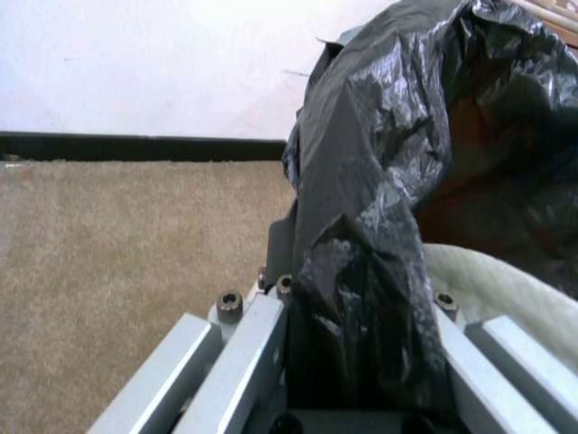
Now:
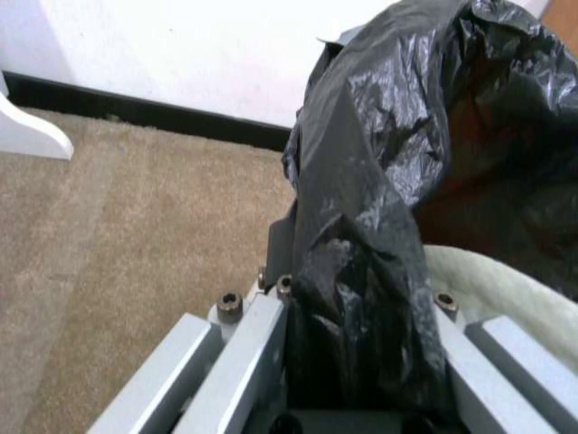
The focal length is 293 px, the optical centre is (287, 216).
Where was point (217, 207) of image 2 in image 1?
[138, 228]
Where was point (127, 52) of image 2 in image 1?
[18, 87]
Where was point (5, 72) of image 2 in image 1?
out of view
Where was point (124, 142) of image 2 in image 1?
[29, 181]
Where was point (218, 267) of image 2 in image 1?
[142, 287]
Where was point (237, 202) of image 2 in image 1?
[159, 219]
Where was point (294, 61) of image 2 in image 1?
[201, 74]
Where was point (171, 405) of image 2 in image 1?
on the gripper
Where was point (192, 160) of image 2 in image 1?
[108, 186]
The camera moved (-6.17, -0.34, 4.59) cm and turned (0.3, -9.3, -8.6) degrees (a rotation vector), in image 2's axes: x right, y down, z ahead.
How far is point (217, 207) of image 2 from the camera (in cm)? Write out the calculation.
In image 1: (138, 228)
Lens distortion: small
Without the rotation = (138, 228) rotated by (-0.3, 9.3, 8.6) degrees = (193, 211)
Disparity in x = 193 - 217 = -24 px
Pixels from centre = 193 - 287 = -94 px
Depth = (focal length · move right - pixels from centre · move ahead) / disparity = (293 · (-6.17) - (-94) · 4.59) / (-24) = (-1807.81 - (-431.46)) / (-24) = -1376.35 / (-24) = 57.3 cm
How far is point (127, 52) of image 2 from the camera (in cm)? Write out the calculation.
In image 1: (18, 87)
Lens distortion: small, but non-square pixels can throw off triangulation
Depth ≈ 56.6 cm
